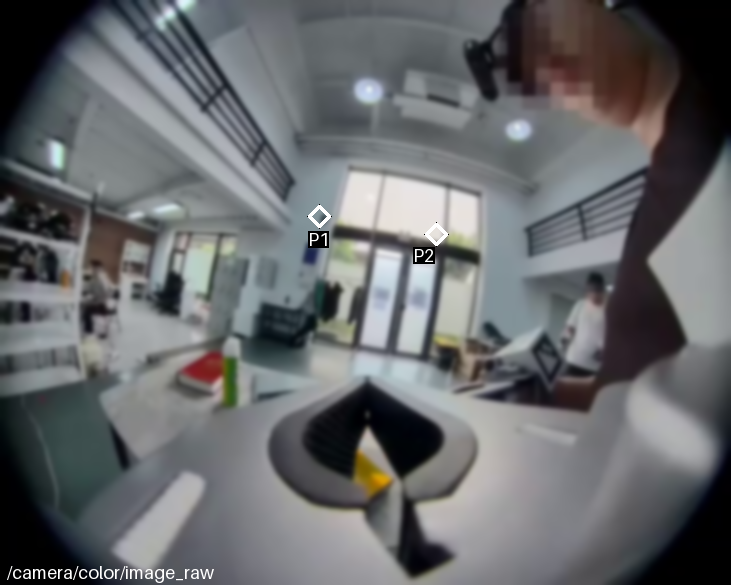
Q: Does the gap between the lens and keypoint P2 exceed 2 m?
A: yes
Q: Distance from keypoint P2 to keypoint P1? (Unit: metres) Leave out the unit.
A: 2.72
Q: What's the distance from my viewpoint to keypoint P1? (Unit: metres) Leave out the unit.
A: 3.56
